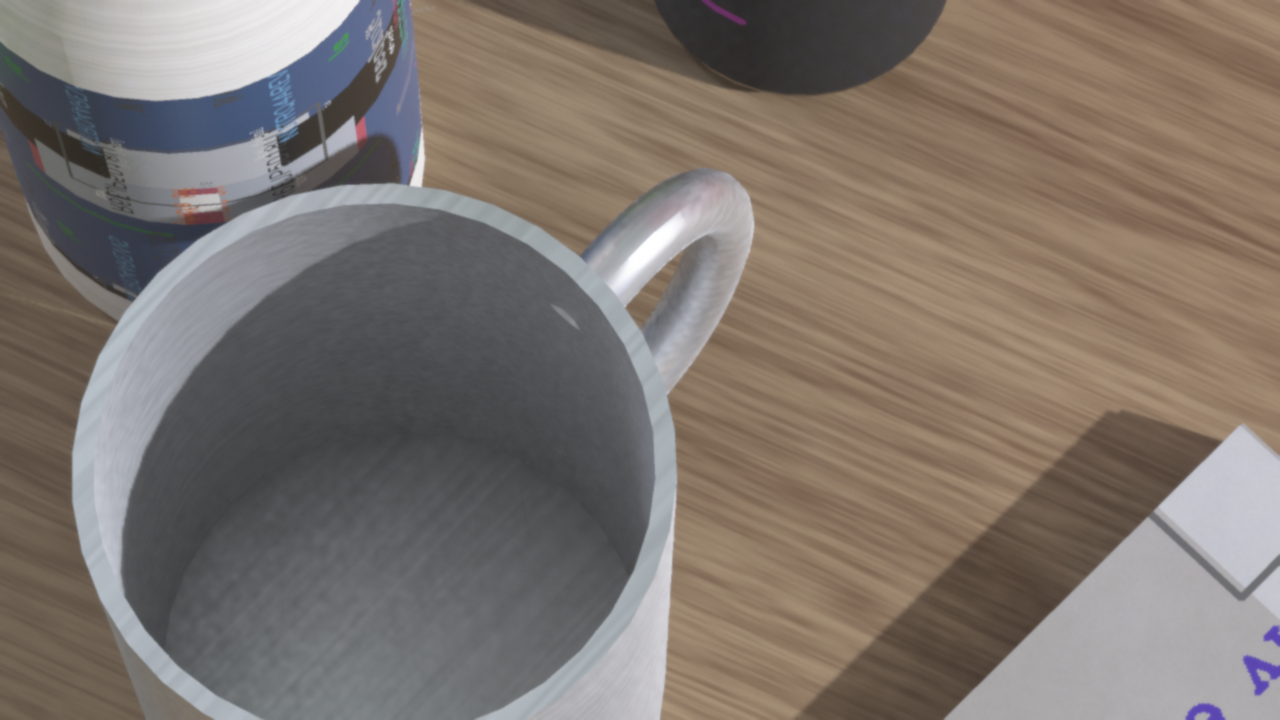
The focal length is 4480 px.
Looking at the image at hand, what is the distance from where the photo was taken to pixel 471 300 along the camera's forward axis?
26.30 inches

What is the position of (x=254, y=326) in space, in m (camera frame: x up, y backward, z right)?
(0.005, -0.668, -0.057)

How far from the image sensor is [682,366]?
71.2cm

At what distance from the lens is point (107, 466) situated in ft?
2.090

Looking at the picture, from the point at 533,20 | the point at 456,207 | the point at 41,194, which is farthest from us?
the point at 533,20

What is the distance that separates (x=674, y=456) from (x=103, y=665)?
143mm

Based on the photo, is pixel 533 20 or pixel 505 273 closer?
pixel 505 273

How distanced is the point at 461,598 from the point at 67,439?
0.071 metres

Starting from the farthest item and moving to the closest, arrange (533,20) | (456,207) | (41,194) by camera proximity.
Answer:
1. (533,20)
2. (41,194)
3. (456,207)

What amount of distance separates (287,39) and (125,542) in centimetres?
8.2

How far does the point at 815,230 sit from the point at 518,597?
0.268 feet

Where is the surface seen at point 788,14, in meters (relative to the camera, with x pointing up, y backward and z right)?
(0.056, -0.723, 0.024)

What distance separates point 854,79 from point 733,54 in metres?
0.022

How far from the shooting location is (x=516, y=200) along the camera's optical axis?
754mm

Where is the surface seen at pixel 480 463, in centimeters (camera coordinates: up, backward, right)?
(-1.7, -73.5, -2.6)

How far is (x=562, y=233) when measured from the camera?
75.2 centimetres

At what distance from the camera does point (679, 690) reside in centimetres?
72.7

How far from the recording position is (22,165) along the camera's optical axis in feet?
2.315

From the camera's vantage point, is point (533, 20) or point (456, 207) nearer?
point (456, 207)

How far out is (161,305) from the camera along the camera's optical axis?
63.2cm

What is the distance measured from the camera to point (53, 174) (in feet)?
2.262

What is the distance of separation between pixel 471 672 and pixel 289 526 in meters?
0.039
